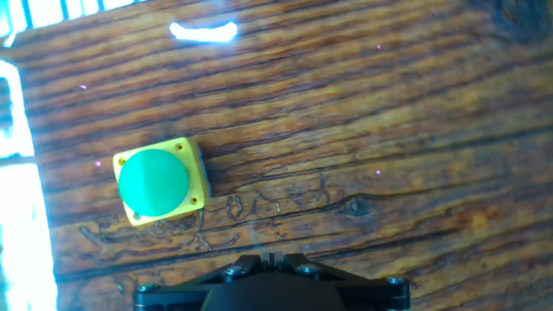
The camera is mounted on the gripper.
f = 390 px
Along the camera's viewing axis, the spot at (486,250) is 0.443 metres out.
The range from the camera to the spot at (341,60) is 0.439 metres.
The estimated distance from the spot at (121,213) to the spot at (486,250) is 0.406 metres.
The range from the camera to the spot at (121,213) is 0.423 metres.
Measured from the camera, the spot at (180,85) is 0.430 metres away.
